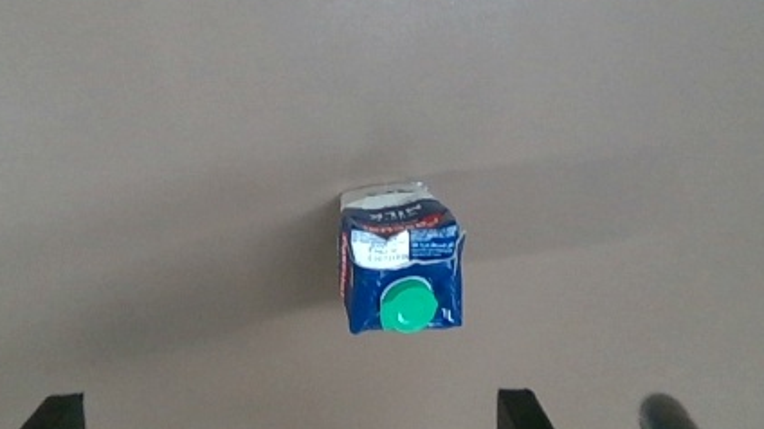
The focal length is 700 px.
Query: Where's the milk at (400, 274) relative to the claw, left or right? Use a full sentence.
Result: To center on the milk at (400, 274), the arm must translate right.
Query: tcp to the milk at (400, 274) along the approach axis, how far
Give it in centimeters. No need to be exact. Use a full sentence.
Result: Along the gripper's pointing direction, the milk at (400, 274) lies ahead of the fingertips by 25 centimetres.
